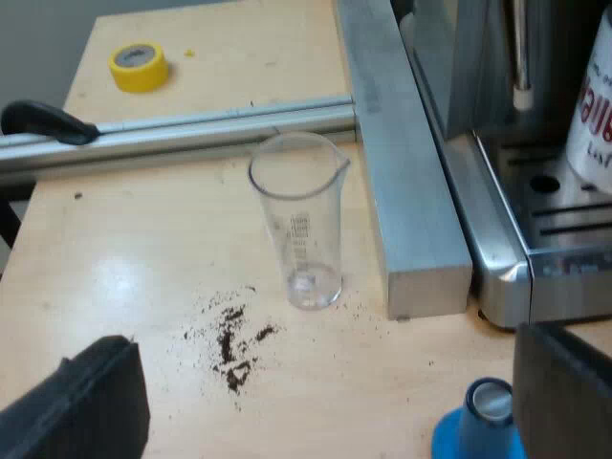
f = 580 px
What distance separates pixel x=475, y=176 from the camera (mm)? Looks like 390 millimetres.
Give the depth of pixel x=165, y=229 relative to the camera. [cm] It's 46.1 centimetres away.
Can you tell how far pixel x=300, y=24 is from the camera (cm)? Pixel x=300, y=24 sits about 64.3 centimetres away.
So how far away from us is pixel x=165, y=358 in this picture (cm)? Somewhere near 38.5 centimetres.
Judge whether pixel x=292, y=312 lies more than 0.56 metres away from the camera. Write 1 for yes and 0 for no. 0
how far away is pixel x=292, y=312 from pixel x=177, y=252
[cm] It's about 10.8 centimetres.
